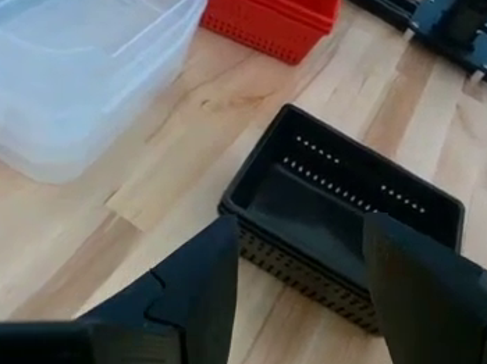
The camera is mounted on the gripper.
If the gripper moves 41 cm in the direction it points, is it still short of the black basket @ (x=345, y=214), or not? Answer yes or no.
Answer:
no
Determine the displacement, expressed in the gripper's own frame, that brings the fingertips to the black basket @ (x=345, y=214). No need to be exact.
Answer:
Shift 6 cm to the right, 12 cm down and 24 cm forward.
